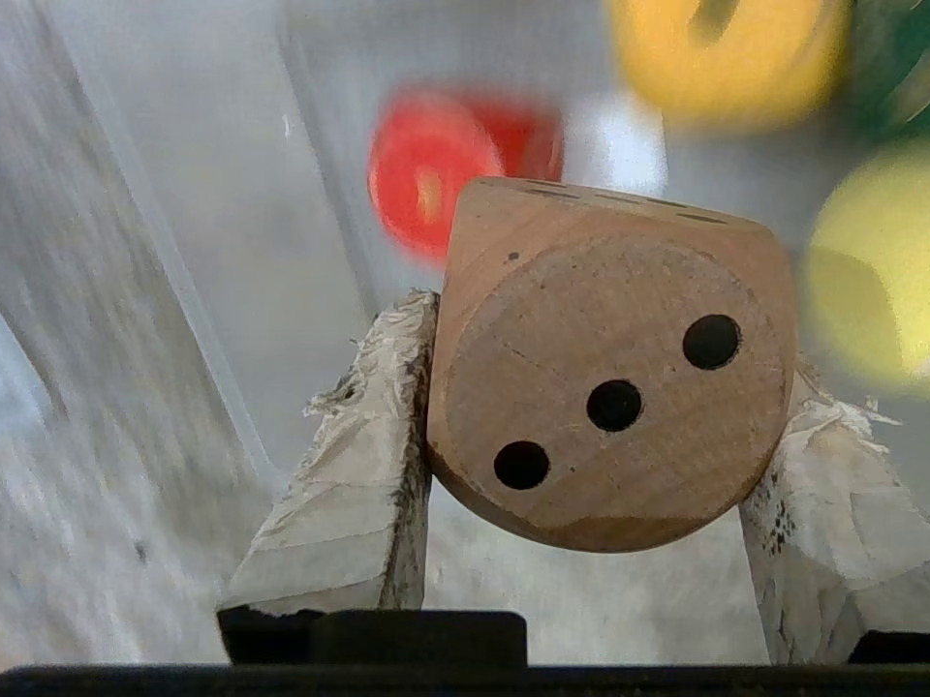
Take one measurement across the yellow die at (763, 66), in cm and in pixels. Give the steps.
Actual size ≈ 5.0 cm
Edges: (620, 66), (841, 66)
Size in the image = 841 - 620 = 221 px
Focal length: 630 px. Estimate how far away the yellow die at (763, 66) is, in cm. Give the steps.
Distance = focal length · actual size / size in the image = 630 · 5.0 / 221 = 14.3 cm
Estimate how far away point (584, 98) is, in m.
0.204
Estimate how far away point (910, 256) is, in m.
0.132
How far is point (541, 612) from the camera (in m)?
0.315
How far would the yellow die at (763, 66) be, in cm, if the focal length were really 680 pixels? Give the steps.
Distance = focal length · actual size / size in the image = 680 · 5.0 / 221 = 15.4 cm
